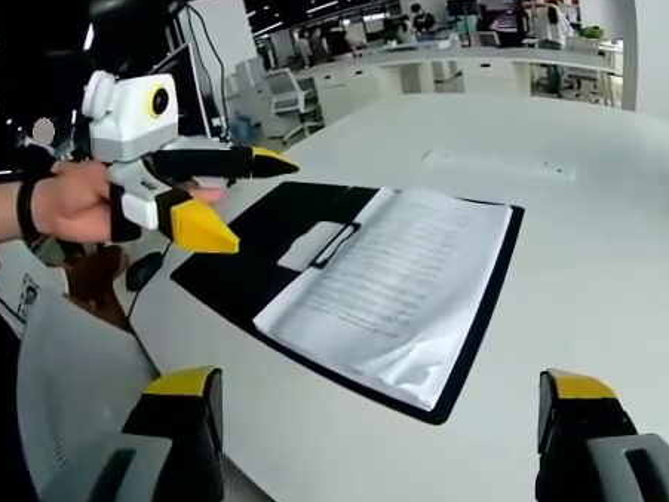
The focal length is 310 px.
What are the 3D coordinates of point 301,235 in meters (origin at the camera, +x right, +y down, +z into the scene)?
(-0.050, -0.023, 0.474)

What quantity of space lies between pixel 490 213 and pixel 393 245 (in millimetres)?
142

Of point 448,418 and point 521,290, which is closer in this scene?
point 448,418

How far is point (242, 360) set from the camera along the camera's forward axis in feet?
1.034

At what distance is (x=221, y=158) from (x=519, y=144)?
568 mm

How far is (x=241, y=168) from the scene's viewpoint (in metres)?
0.267

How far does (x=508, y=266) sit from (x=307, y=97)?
135.64 inches

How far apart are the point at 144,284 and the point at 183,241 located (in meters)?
0.416

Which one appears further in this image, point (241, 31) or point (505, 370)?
point (241, 31)

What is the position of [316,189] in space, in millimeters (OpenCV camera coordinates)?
(-35, -117, 591)

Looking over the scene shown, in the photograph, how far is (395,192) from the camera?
482 millimetres

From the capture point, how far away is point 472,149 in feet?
1.857

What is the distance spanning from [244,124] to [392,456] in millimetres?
4292

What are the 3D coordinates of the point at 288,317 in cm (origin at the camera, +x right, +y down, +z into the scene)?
(-5.1, 7.2, 33.6)

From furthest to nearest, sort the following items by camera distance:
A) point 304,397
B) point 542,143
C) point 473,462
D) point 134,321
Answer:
point 542,143
point 134,321
point 304,397
point 473,462

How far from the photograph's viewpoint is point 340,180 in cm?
59.2

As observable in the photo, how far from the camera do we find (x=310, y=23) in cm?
448.5

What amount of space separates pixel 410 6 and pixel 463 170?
5.811 metres

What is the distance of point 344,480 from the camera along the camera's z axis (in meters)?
0.192

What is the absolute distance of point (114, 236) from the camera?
0.760ft

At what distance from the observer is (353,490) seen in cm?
18.3

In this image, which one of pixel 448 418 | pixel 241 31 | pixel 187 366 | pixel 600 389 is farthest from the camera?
pixel 241 31

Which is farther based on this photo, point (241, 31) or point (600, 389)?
point (241, 31)
